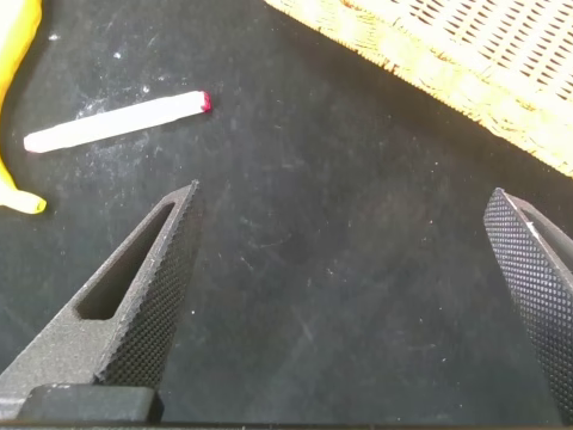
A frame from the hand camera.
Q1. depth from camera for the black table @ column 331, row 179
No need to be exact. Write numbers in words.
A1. two hundred seventy-four millimetres

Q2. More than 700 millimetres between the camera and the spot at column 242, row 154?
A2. no

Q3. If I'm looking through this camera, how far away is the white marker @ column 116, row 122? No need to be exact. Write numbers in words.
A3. three hundred twelve millimetres

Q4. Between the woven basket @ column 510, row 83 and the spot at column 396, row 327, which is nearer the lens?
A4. the woven basket @ column 510, row 83

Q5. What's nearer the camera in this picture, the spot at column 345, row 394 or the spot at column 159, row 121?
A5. the spot at column 345, row 394

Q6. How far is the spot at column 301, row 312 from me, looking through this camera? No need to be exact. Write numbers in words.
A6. two hundred seventy-one millimetres

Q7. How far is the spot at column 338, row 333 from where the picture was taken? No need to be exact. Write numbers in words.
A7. two hundred sixty-three millimetres

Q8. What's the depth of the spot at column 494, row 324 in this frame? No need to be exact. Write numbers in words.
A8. two hundred forty-one millimetres

